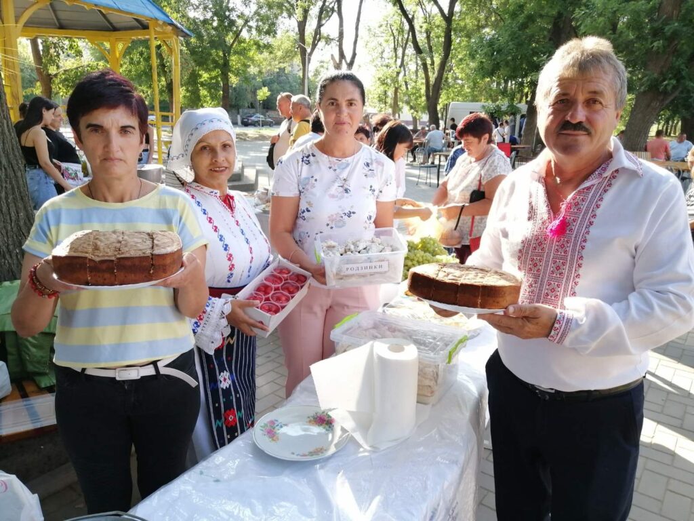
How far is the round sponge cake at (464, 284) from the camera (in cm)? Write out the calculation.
Edges: (407, 278), (519, 296)
Physical span ≈ 36.6 cm
Span in pixels = √((519 − 407)² + (296 − 278)²) = 113 px
Focal length ≈ 460 px
Distance = focal length × physical span / span in pixels = 460 × 36.6 / 113 = 149.0 cm
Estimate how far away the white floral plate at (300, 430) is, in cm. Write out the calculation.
Edges: (252, 433), (348, 433)
Physical span ≈ 33.7 cm
Span in pixels = 348 − 252 = 96 px
Distance = focal length × physical span / span in pixels = 460 × 33.7 / 96 = 161.5 cm
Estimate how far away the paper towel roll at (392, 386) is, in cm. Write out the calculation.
Edges: (396, 339), (390, 445)
Physical span ≈ 36.5 cm
Span in pixels = √((396 − 390)² + (445 − 339)²) = 106 px
Distance = focal length × physical span / span in pixels = 460 × 36.5 / 106 = 158.4 cm
